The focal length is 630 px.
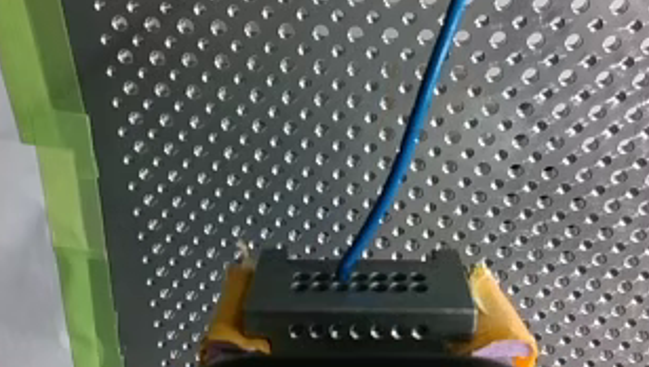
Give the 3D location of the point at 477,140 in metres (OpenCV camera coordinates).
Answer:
(0.092, -0.026, 0.381)

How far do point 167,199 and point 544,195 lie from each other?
0.248 m

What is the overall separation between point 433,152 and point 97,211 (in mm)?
236

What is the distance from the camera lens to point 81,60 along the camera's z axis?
0.398 m

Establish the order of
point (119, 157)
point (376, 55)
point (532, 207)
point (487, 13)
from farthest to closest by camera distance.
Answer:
point (119, 157), point (532, 207), point (376, 55), point (487, 13)

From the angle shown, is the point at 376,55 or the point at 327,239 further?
the point at 327,239

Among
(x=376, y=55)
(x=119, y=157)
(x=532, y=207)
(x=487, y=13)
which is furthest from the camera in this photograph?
(x=119, y=157)

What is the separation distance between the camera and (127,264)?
470 mm

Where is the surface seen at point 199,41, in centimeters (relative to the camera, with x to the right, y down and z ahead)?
(-7.4, -8.4, 38.0)

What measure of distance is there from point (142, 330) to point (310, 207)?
18.1cm

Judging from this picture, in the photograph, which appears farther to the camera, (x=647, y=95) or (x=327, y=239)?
(x=327, y=239)

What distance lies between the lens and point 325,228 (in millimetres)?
427

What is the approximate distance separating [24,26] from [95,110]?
0.063 m

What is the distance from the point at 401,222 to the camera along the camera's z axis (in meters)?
0.416

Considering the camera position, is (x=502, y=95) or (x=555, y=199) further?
(x=555, y=199)

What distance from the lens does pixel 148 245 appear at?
0.458 m

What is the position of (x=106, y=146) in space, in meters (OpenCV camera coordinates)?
(-0.143, -0.024, 0.424)

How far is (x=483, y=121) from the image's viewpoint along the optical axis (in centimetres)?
37.5

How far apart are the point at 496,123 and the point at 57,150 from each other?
0.286 meters

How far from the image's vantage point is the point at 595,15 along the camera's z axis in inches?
13.28

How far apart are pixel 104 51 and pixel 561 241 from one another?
0.309 m

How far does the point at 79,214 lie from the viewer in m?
0.454

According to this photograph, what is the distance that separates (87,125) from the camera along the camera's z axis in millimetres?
419
